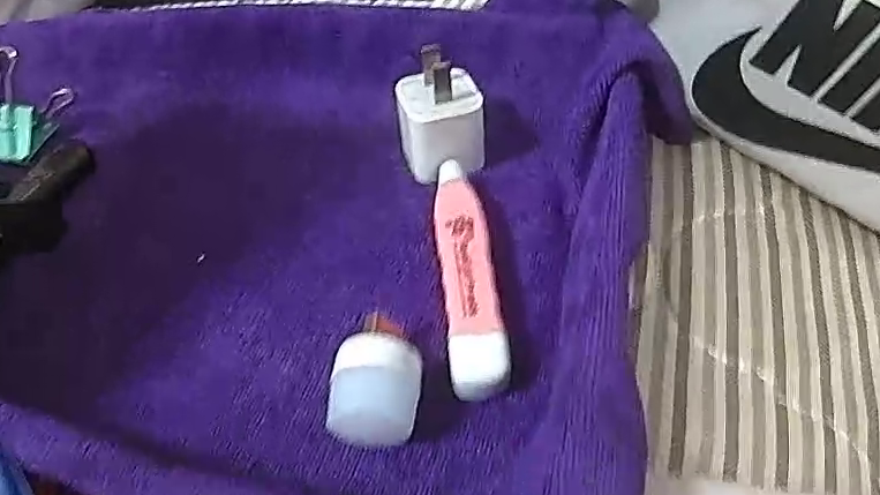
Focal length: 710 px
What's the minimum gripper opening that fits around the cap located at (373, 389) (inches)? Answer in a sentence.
The physical width of the cap located at (373, 389) comes out to 0.9 inches.
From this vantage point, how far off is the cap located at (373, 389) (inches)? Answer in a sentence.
Seen from the camera, the cap located at (373, 389) lies at a depth of 6.9 inches.
